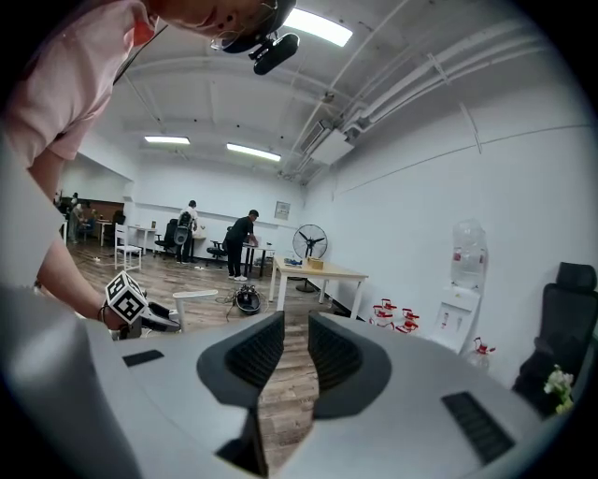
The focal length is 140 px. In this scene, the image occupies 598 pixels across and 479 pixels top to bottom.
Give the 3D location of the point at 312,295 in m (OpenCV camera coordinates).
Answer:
(0.288, 1.035, 2.693)

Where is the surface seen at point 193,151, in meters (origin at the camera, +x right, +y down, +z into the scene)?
(-3.000, -2.653, 3.065)

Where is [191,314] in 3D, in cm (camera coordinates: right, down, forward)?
(-120.1, 80.4, 125.2)

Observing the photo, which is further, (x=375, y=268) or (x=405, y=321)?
(x=375, y=268)

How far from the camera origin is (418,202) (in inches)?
47.56

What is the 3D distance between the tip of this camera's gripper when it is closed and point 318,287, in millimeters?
3118

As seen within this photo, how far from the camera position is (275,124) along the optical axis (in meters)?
2.403

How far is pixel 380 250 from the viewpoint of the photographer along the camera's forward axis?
1.636 meters

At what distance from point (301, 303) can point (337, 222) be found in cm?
163.4

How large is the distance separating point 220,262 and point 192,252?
2.952 ft

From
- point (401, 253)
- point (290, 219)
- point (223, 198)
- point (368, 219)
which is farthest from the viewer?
point (290, 219)

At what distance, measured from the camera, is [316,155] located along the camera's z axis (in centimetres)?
258.2

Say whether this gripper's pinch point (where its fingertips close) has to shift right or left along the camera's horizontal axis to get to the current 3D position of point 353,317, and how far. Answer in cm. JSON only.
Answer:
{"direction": "right", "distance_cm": 66.2}

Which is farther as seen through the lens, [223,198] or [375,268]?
[223,198]

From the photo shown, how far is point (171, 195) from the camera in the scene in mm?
3166

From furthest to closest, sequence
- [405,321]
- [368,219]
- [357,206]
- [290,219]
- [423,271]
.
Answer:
[290,219]
[357,206]
[368,219]
[423,271]
[405,321]

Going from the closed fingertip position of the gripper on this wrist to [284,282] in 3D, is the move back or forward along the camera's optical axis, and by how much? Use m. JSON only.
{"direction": "forward", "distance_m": 1.160}

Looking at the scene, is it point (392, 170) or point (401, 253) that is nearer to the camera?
point (401, 253)

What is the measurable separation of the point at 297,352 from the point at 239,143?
167.07 inches

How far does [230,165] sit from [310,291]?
4151 millimetres

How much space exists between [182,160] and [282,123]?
3.293m

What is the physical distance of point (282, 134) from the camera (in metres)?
2.665

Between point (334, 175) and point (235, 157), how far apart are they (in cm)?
286.1

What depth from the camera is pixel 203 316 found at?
1.296 metres

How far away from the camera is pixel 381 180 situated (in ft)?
5.640

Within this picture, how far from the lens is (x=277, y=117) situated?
2.205 m

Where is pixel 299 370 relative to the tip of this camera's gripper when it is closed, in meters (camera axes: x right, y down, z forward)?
(0.018, 0.944, 0.767)
